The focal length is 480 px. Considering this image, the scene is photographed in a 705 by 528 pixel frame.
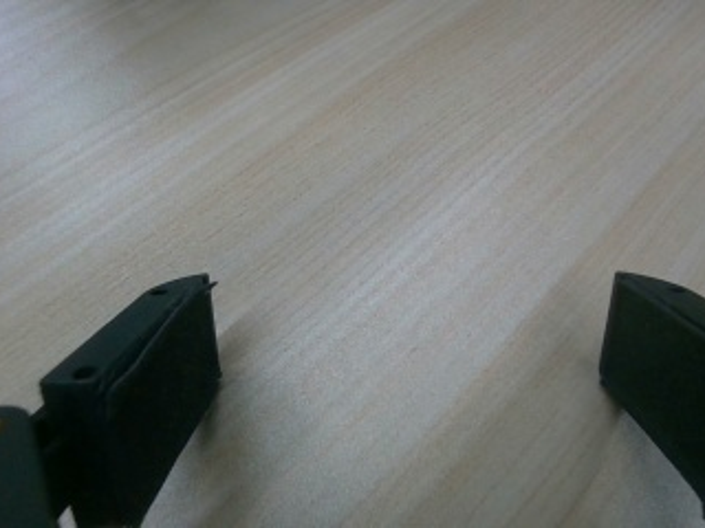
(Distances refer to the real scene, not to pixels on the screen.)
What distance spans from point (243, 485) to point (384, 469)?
28mm

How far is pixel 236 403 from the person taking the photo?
0.101 meters

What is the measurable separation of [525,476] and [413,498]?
2.3 cm

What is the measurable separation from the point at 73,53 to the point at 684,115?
0.191 m

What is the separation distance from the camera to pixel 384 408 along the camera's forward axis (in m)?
0.100

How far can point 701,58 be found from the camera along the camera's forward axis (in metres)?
0.150

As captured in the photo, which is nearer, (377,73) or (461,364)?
(461,364)

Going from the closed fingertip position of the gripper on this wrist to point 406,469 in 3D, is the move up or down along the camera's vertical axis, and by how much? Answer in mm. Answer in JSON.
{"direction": "down", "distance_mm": 33}

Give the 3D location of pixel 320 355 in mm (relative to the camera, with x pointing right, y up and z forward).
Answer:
(-7, -20, 106)

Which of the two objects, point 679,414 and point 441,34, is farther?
point 441,34

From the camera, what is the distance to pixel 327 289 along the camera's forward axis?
0.372ft

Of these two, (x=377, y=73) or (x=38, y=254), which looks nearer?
(x=38, y=254)

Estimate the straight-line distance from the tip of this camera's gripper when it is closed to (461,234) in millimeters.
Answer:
21

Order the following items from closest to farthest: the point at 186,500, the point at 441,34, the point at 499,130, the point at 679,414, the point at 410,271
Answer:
the point at 679,414 → the point at 186,500 → the point at 410,271 → the point at 499,130 → the point at 441,34

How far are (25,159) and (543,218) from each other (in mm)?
142

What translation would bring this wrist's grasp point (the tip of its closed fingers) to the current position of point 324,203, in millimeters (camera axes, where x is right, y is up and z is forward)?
(-21, 23, 13)

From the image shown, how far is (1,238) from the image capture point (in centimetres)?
12.3

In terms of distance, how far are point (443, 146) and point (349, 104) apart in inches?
1.24

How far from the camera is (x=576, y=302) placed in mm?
110

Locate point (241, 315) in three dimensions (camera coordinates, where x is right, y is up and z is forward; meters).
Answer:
(-0.025, -0.012, 0.111)

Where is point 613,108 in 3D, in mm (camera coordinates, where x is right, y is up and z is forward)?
(79, 47, 140)

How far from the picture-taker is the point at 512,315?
0.109 meters

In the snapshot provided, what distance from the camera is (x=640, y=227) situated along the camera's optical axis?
0.392 feet

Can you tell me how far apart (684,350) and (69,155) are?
0.151 meters

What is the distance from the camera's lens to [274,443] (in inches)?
3.82

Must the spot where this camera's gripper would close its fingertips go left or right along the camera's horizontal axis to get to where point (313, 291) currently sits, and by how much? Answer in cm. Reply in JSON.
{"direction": "left", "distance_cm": 2.3}

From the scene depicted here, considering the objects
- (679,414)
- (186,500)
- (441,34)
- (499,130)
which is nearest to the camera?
(679,414)
